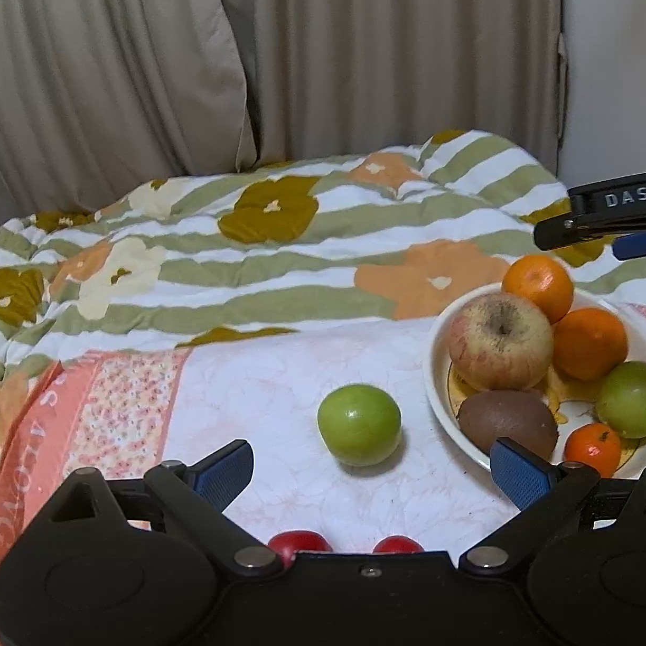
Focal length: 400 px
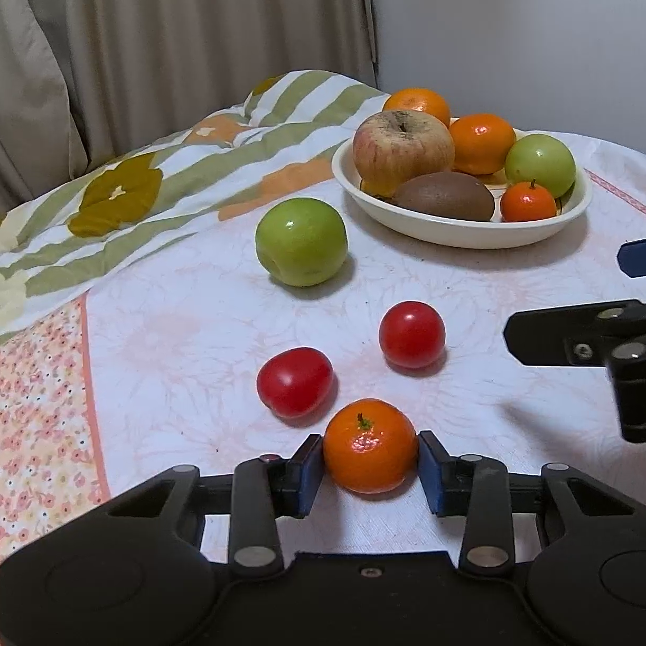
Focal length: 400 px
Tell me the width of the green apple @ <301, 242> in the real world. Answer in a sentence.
The green apple @ <301, 242> is roughly 5.1 cm across.

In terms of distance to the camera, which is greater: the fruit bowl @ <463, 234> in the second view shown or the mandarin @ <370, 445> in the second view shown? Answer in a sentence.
Of the fruit bowl @ <463, 234> in the second view shown and the mandarin @ <370, 445> in the second view shown, the more remote from the camera is the fruit bowl.

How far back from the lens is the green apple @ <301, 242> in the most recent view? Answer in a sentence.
The camera is separated from the green apple @ <301, 242> in the most recent view by 20.1 cm.

